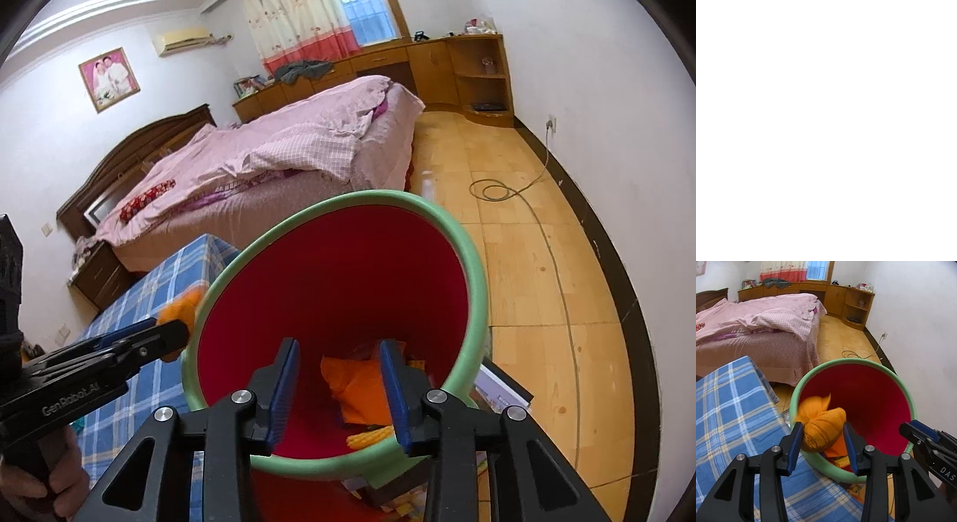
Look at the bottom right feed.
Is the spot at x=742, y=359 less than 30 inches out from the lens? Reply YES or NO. YES
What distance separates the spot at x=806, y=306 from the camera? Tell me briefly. Its depth is about 37.1 inches.
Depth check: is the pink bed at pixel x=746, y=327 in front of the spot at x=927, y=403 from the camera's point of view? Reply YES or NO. YES
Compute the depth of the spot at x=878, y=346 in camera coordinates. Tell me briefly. Depth: 59.3 inches.
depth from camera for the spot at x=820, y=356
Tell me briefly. Somewhere near 51.2 inches.
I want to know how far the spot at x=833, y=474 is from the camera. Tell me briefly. 4.9 inches from the camera.
